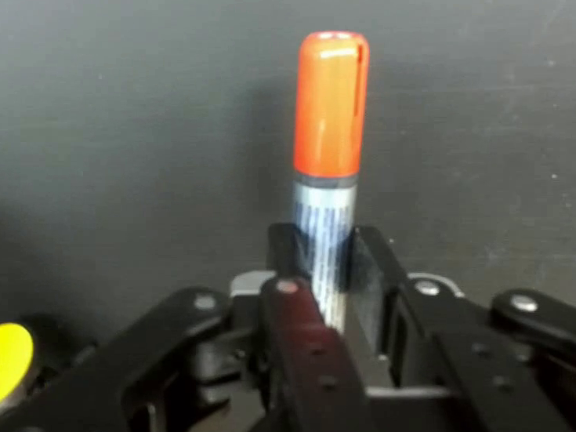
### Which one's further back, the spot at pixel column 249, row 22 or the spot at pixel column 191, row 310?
The spot at pixel column 249, row 22.

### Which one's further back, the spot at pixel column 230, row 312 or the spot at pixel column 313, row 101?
The spot at pixel column 313, row 101.

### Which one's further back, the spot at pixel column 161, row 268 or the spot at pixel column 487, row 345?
The spot at pixel column 161, row 268.

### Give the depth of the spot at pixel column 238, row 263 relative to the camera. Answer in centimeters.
Approximately 23.0 centimeters.

